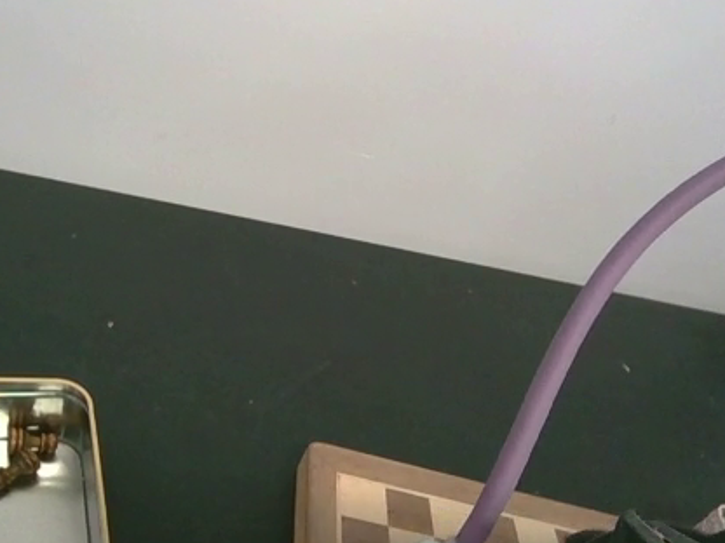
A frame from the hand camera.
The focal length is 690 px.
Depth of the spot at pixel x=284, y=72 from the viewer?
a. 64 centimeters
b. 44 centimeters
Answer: a.
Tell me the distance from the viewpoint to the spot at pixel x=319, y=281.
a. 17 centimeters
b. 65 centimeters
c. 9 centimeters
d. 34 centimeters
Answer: b.
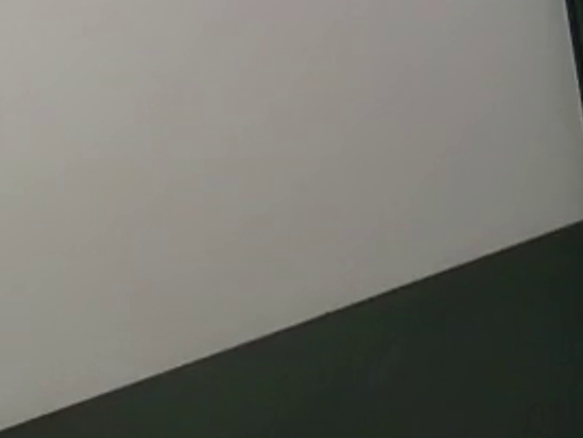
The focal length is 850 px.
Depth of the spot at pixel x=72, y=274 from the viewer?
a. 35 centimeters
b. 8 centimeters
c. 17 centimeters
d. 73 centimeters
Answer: d.
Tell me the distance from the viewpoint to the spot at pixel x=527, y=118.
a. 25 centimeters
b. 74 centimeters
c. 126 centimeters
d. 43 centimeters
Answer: b.
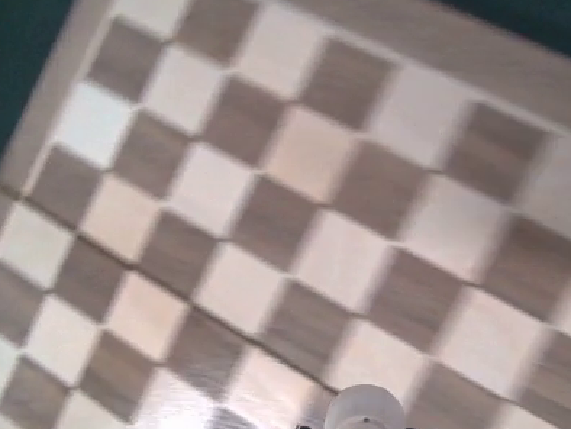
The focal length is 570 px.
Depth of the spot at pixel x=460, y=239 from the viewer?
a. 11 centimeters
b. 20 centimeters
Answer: b.
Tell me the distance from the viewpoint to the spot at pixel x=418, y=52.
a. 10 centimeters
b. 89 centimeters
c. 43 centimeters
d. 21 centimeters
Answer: d.
